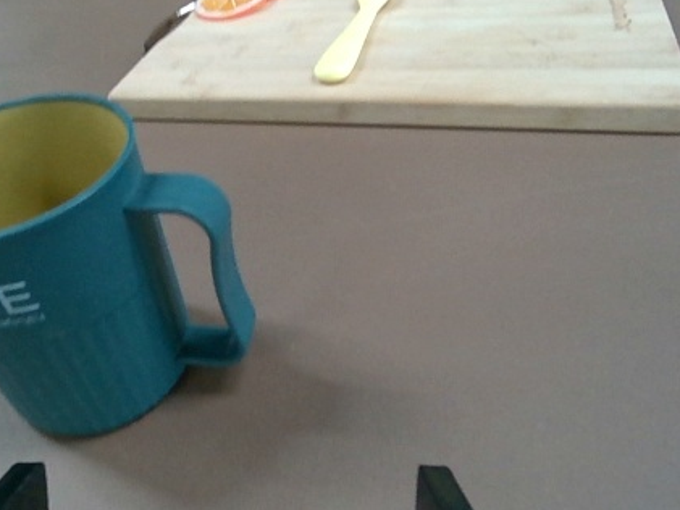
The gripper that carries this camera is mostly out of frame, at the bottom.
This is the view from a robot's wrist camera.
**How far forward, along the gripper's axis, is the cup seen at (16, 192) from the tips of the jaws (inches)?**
Approximately 3.2 inches.

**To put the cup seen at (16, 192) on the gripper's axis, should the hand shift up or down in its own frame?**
It's up.

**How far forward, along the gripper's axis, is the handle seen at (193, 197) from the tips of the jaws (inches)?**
Approximately 1.1 inches.

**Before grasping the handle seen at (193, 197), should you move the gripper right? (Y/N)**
N.

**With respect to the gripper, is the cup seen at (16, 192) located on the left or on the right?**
For the cup seen at (16, 192), it's left.

